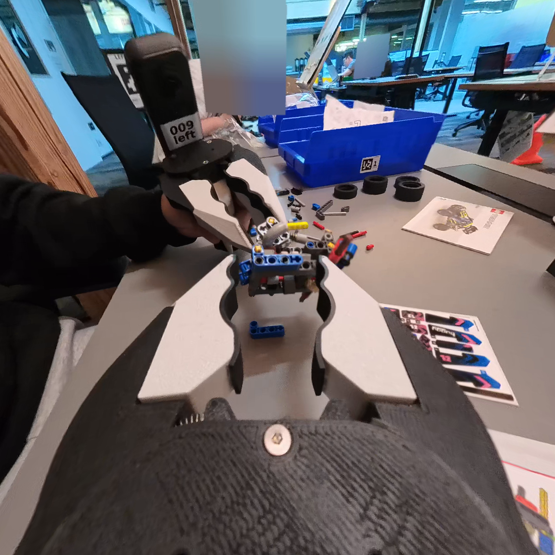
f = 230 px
Is pixel (547, 102) farther from the camera than pixel (229, 195)?
Yes.
Please tell me the depth of pixel (75, 188) as seen from the camera. Reply in plain English.
The camera is separated from pixel (75, 188) by 27.6 inches.
Quick one: depth of pixel (513, 97)? Reply in plain English.
The estimated depth of pixel (513, 97) from the camera is 58.4 inches.
